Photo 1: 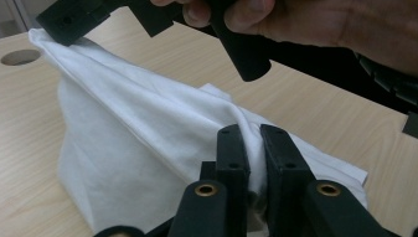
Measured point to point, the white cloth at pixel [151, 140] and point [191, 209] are 72 mm apart.
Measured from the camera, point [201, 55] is 430 mm away.
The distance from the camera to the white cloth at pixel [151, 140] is 129 mm.
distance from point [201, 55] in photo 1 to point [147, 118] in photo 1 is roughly 308 mm
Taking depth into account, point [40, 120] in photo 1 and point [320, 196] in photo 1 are 322 mm apart.
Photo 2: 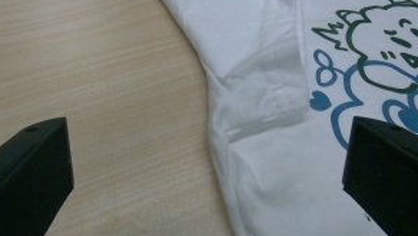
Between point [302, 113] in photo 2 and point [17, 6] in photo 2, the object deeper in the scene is point [17, 6] in photo 2.
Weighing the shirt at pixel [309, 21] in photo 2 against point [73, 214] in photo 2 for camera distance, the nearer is point [73, 214] in photo 2.
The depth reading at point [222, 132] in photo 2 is 154 mm.
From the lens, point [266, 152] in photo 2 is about 156 mm away.
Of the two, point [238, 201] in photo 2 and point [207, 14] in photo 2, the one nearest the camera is point [238, 201] in photo 2.
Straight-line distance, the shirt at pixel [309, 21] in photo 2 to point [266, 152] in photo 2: 113 mm.
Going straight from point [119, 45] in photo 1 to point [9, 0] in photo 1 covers 1338 mm.
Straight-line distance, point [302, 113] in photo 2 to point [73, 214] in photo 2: 122 mm.
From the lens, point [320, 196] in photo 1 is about 66 mm away.
